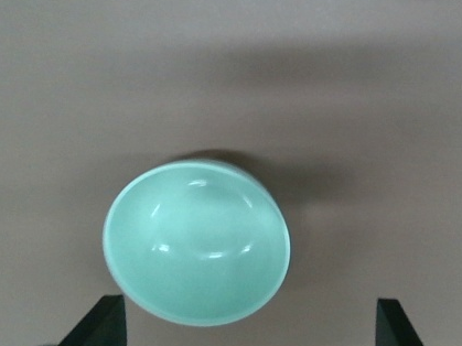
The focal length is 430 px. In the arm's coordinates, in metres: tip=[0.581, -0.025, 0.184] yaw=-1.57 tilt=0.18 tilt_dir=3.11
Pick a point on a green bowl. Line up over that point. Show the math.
Green bowl: pixel (197, 236)
Where the gripper would land: (267, 158)
Offset right in the picture ≈ -0.060 m
Offset up in the picture ≈ -0.066 m
Picture right, in the arm's axes = (cos(yaw), sin(yaw)) = (cos(-1.57), sin(-1.57)) = (0.001, -1.000)
Picture up, in the arm's axes = (-sin(yaw), cos(yaw)) = (1.000, 0.001)
Move = offset right × picture right + offset up × picture up = -0.060 × (0.001, -1.000) + (-0.066) × (1.000, 0.001) = (-0.066, 0.060) m
Goal = tip + move = (0.581, -0.025) + (-0.066, 0.060) = (0.515, 0.035) m
Distance to move = √((-0.066)² + 0.060²) = 0.089 m
Lined up already (within 0.02 m)? 0.089 ≥ 0.02, so no
